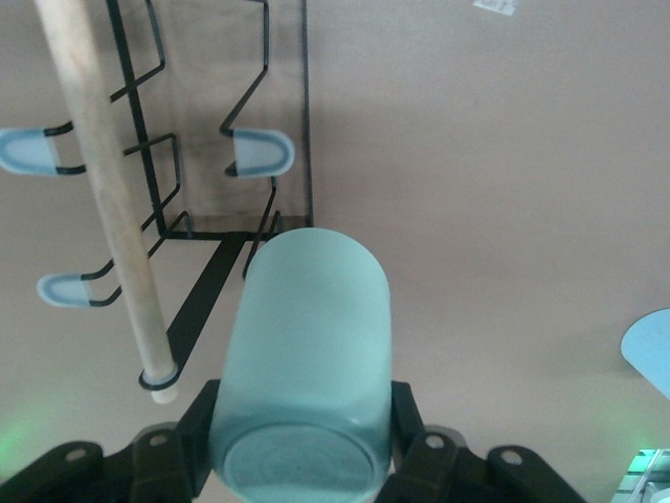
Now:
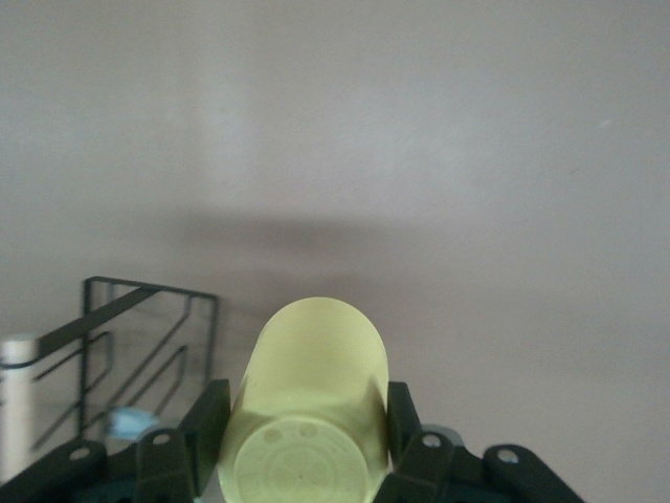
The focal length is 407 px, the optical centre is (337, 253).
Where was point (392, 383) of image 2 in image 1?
on the gripper
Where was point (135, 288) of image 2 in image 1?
out of view
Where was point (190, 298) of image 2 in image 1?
out of view
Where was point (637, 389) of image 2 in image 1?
out of view
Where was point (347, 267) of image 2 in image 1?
out of view
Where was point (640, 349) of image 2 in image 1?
out of view
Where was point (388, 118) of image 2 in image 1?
out of view
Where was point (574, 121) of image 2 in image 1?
out of view
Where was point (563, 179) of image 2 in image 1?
out of view
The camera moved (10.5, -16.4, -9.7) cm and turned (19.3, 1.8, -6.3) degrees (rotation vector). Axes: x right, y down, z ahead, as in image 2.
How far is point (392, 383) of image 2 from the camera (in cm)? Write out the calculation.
In image 1: it moves with the camera, so can't triangulate
Depth by eye ≈ 15.2 cm
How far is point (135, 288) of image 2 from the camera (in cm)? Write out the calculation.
In image 1: out of view, so can't triangulate
Depth by eye ≈ 39.9 cm
